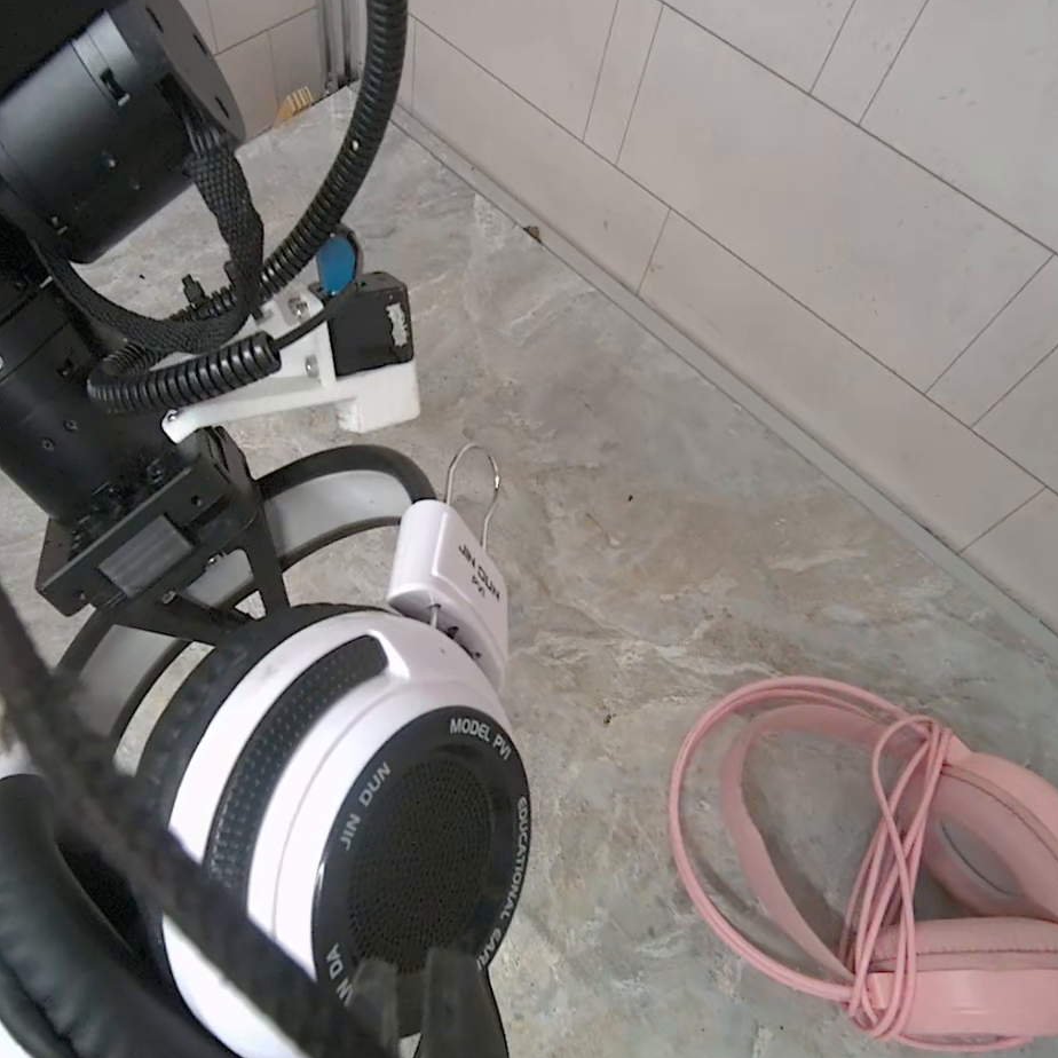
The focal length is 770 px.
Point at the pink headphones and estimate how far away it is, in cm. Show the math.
Location: (995, 986)
Edge pixels: (852, 1020), (1003, 759)
Apparent size = √((1003 − 852)² + (1020 − 759)²) = 302 px
Actual size ≈ 16.1 cm
Distance = focal length × actual size / apparent size = 770 × 16.1 / 302 = 41.0 cm
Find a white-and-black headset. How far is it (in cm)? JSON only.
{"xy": [331, 766], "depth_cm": 15.1}
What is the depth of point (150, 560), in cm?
24.3
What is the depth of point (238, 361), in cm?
23.2
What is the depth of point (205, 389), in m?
0.23
